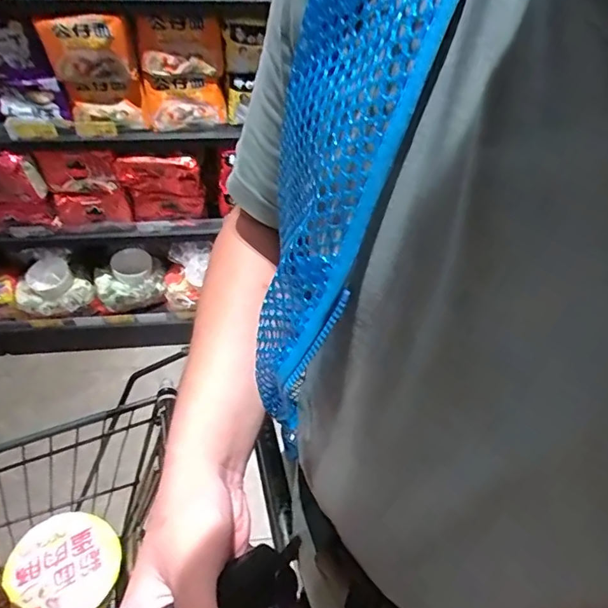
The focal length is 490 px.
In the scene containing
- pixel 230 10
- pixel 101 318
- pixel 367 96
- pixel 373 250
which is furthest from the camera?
pixel 101 318

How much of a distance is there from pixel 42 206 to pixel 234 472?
1099mm

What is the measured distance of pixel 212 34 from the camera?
1.03 metres

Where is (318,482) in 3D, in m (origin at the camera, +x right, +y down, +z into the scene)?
(0.010, 0.120, 0.326)

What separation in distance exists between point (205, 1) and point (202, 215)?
537 mm

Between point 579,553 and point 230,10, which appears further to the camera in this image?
point 230,10

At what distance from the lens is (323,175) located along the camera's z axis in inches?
8.95

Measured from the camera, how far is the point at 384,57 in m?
0.20

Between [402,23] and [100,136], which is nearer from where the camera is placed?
[402,23]

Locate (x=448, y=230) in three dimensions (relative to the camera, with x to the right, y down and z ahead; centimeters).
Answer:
(5.9, -3.0, 20.0)

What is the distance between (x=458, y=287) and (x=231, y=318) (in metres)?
0.22

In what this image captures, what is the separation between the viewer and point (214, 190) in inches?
53.45

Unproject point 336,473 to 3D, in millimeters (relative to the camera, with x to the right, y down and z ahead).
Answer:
(20, 106, 302)

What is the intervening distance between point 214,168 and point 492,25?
1212mm

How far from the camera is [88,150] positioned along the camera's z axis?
112.6cm

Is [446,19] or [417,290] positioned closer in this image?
[446,19]

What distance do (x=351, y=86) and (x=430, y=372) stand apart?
0.437 ft

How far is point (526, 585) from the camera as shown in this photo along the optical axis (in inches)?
8.42

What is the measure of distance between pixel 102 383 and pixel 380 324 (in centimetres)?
148.8

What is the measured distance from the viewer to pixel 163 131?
113.6 cm

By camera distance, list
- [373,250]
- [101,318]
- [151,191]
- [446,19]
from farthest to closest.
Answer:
[101,318]
[151,191]
[373,250]
[446,19]

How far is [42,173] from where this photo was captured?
3.652ft

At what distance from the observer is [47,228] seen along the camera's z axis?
4.079ft
